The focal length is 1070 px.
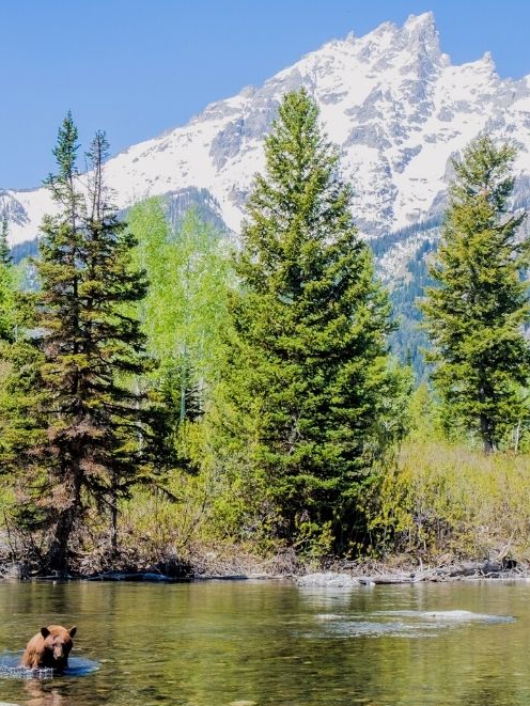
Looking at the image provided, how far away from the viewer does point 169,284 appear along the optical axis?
57.6 m

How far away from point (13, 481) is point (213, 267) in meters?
25.0

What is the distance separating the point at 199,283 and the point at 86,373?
20.8 metres

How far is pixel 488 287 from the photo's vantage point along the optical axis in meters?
63.0

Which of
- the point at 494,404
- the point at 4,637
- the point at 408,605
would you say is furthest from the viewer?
the point at 494,404

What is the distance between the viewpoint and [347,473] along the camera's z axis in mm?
42918

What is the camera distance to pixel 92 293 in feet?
123

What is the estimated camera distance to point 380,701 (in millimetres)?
12674

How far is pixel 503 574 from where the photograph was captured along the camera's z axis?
42.3 meters

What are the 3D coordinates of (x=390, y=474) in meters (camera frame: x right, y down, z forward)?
(5.00, 4.85, 42.93)

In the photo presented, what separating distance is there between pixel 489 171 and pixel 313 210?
73.1 ft

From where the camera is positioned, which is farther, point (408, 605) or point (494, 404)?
point (494, 404)

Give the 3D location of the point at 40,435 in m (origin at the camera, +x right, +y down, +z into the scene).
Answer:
(-7.90, 2.89, 37.54)

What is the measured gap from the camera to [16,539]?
37160mm

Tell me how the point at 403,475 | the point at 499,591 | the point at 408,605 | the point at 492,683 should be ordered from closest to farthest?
the point at 492,683 → the point at 408,605 → the point at 499,591 → the point at 403,475

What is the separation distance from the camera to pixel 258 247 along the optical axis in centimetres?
4807

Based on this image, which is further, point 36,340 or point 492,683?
point 36,340

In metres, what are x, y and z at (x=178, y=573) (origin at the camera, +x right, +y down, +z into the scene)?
(-3.04, 7.79, 37.92)

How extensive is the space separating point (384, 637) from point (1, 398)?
2511cm

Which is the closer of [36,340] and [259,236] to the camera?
[36,340]

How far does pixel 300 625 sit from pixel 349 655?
4669 millimetres

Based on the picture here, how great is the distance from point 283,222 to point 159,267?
11805 millimetres

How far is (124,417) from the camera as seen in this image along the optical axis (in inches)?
1525
